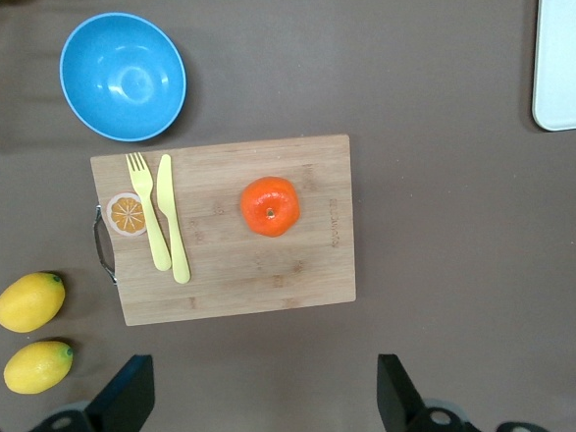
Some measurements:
[request] distance camera the surface at (343, 272)
[reply] Depth: 53.7 cm.
[request] how far away is the surface at (78, 159) from the camera in this shot
[reply] Looks like 48.6 cm.
[request] Find how much deeper the surface at (426, 241) is than the surface at (526, 429) in this image.
[reply] Around 45.6 cm, I think.
[request] Depth to the surface at (434, 75), please.
[reply] I'd say 49.6 cm.
[request] how far is the surface at (78, 159) from the surface at (158, 310) in real life
[reply] Best guess: 22.6 cm.
